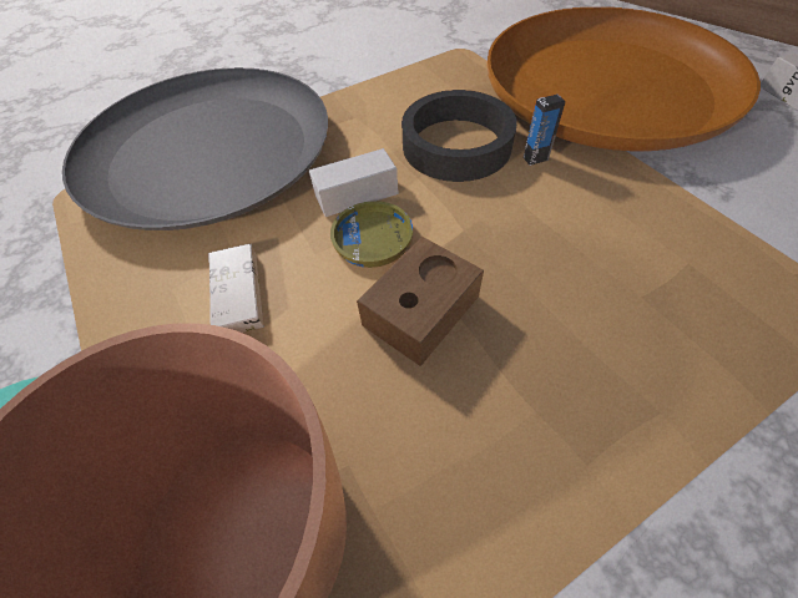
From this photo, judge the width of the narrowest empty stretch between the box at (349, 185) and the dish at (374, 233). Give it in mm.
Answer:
around 6 millimetres
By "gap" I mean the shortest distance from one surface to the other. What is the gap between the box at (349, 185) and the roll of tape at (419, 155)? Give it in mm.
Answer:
around 24 millimetres
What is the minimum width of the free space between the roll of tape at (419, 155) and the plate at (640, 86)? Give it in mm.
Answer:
around 5 millimetres
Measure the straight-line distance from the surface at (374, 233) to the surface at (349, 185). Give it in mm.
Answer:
around 40 millimetres
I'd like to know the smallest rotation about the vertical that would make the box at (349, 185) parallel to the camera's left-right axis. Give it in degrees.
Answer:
around 23 deg
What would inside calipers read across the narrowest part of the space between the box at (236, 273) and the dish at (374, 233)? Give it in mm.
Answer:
around 55 millimetres
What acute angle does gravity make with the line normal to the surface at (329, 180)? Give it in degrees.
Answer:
around 1 deg
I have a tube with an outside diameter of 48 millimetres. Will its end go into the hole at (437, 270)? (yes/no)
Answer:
no
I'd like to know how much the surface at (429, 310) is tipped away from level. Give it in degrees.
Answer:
around 0 deg
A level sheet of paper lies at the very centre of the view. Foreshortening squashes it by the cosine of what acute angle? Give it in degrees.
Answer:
around 35 deg
